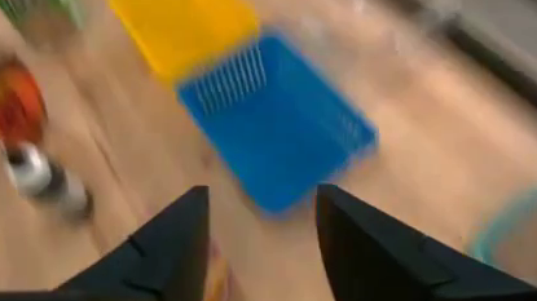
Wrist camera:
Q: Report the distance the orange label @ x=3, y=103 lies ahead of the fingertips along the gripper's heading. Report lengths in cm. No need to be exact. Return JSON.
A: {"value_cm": 28}
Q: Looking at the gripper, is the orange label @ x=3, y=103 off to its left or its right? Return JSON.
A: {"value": "left"}
